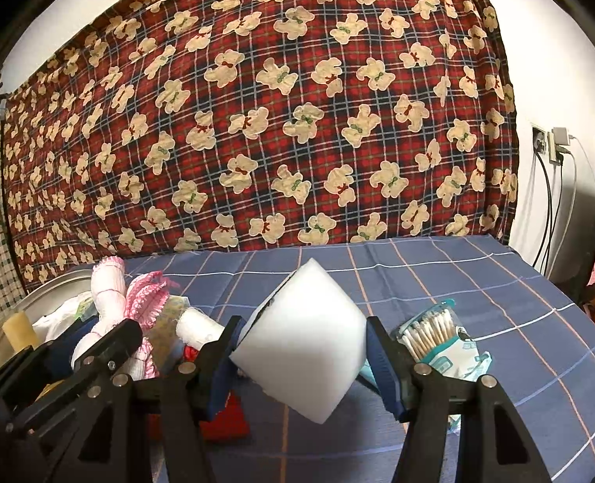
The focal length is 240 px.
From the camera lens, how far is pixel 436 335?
0.578 feet

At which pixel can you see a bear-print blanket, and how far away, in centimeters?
[281, 126], 38.8 centimeters

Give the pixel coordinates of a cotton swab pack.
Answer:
(437, 341)

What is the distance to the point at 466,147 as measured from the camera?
382mm

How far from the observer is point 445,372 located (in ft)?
0.440

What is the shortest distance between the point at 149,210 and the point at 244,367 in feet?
1.553

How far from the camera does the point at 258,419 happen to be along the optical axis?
14.6 centimetres

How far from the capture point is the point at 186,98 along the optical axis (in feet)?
1.149

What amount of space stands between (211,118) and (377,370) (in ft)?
1.449

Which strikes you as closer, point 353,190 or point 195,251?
point 353,190

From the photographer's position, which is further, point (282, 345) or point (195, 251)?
point (195, 251)

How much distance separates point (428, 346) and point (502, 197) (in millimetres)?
445

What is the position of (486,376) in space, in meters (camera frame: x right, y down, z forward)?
(0.068, 0.047, 0.056)

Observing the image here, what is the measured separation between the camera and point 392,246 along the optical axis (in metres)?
0.423

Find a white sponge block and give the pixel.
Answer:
[304,341]

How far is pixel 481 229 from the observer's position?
17.64 inches

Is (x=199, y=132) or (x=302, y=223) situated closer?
(x=199, y=132)

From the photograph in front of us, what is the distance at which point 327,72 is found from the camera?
1.143 feet

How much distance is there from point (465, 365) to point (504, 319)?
14.4 centimetres

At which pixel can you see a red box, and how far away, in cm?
(226, 419), 12.7 cm

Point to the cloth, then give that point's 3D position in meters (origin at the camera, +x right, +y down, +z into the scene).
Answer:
[116,298], at (-0.116, 0.034, 0.118)

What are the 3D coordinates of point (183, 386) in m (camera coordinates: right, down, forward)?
(-0.038, 0.047, 0.061)
